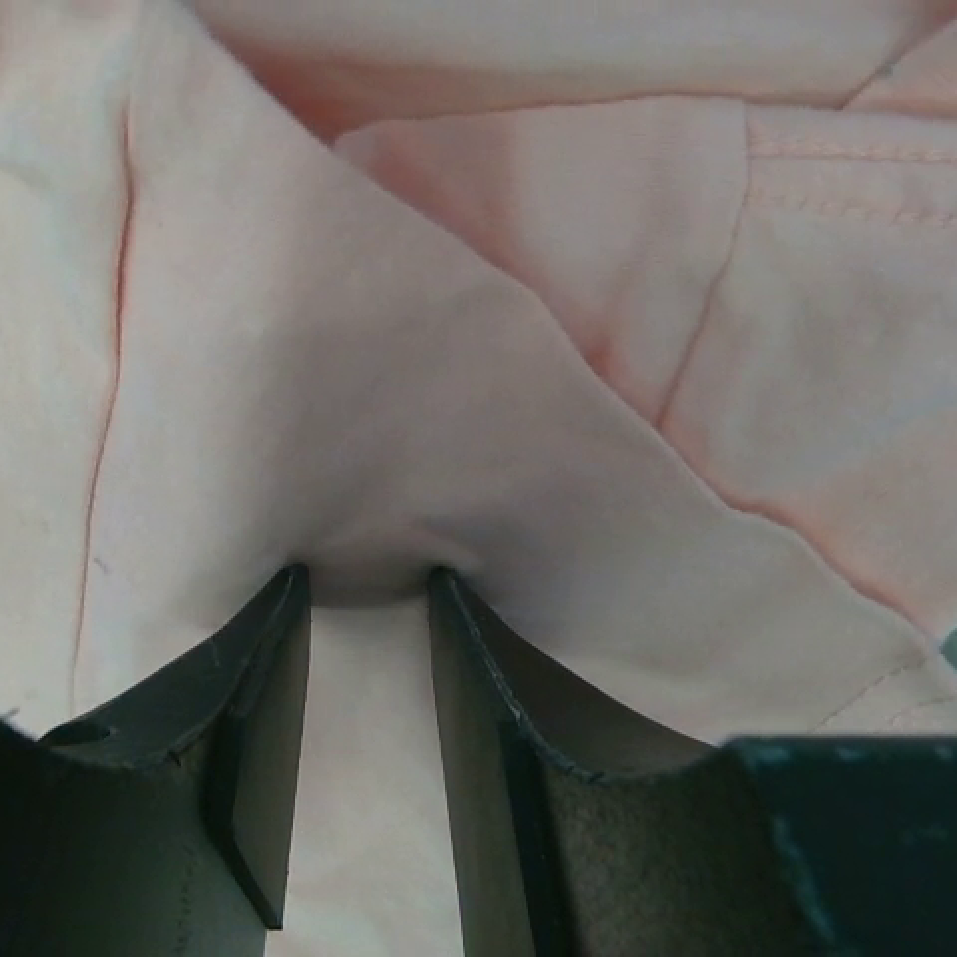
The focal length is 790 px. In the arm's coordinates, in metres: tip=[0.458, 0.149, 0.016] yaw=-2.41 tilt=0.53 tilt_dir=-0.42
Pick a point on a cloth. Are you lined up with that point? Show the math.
Cloth: pixel (134, 304)
Spot straight below the gripper: (369, 581)
Offset right in the picture ≈ -0.045 m
Offset up in the picture ≈ 0.050 m
Picture right, in the arm's axes = (cos(yaw), sin(yaw)) = (cos(-2.41), sin(-2.41)) = (-0.744, -0.668)
Picture up, in the arm's axes = (-sin(yaw), cos(yaw)) = (0.668, -0.744)
Move = offset right × picture right + offset up × picture up = -0.045 × (-0.744, -0.668) + 0.050 × (0.668, -0.744) = (0.067, -0.007) m
New position = tip + move = (0.458, 0.149) + (0.067, -0.007) = (0.525, 0.142) m
Distance to move = √(0.067² + (-0.007)²) = 0.067 m
Lined up (within 0.02 m)? 0.067 ≥ 0.02, so no
